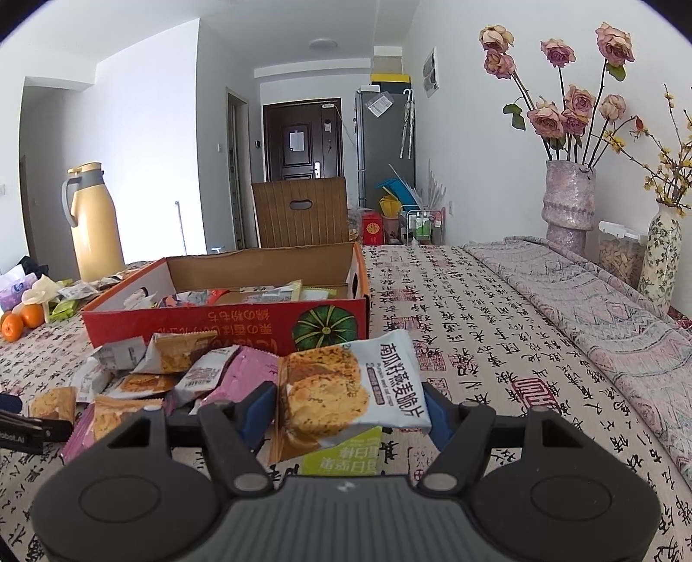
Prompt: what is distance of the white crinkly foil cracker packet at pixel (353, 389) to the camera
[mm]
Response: 125 millimetres, roughly.

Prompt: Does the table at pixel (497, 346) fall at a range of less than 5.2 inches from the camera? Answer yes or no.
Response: No

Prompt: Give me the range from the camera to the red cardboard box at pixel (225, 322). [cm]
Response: I'd say 28.0 centimetres.

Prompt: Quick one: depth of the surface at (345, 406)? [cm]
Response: 11.9 centimetres from the camera.

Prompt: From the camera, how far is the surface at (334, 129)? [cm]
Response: Depth: 427.1 centimetres.

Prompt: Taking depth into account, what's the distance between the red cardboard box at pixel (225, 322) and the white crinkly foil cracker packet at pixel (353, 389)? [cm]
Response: I get 19.3 centimetres.

